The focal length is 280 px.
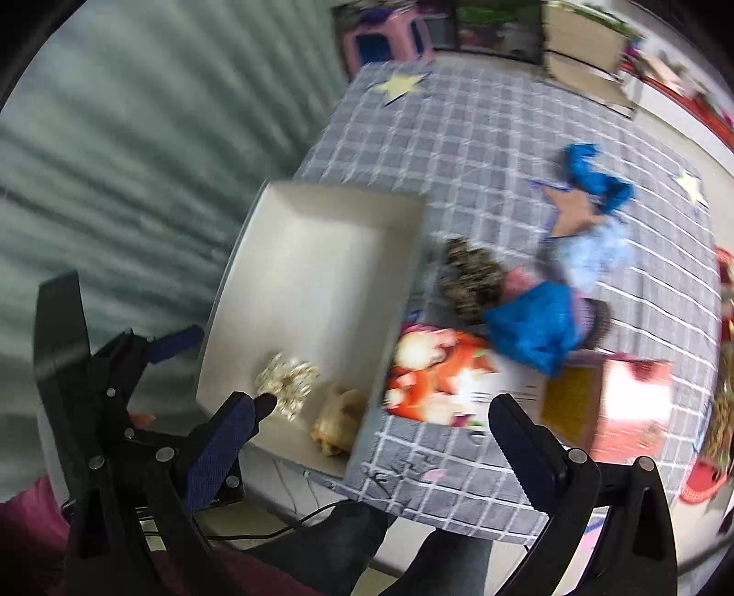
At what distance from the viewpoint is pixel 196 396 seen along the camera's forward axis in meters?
0.274

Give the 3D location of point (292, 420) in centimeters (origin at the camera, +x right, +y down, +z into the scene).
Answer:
(-9.8, 13.5, 32.9)

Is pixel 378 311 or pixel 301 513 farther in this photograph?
pixel 301 513

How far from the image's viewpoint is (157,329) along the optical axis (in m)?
0.556

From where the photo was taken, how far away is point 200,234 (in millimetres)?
649

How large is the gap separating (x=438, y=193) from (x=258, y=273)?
258 mm

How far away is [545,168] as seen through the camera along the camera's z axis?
0.312m

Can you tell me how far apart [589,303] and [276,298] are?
1.243ft

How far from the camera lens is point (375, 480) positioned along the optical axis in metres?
0.296

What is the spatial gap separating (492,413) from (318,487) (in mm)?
957

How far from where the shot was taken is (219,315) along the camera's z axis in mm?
291

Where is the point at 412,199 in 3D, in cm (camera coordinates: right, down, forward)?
(4.1, -11.1, 25.9)

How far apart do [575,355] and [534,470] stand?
17.0cm

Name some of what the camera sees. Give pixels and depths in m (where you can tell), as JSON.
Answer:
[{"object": "leopard scrunchie", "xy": [473, 277], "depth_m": 0.272}, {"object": "red-orange printed box", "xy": [440, 380], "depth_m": 0.244}, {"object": "cream dotted scrunchie", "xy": [286, 383], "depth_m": 0.317}, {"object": "white open box", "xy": [320, 257], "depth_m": 0.367}, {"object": "tan scrunchie", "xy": [339, 427], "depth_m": 0.269}, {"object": "yellow-red box", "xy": [610, 399]}]

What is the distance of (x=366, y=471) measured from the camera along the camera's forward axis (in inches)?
11.86

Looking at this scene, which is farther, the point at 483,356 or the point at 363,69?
the point at 363,69

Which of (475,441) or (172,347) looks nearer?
(172,347)

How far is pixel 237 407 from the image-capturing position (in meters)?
0.089
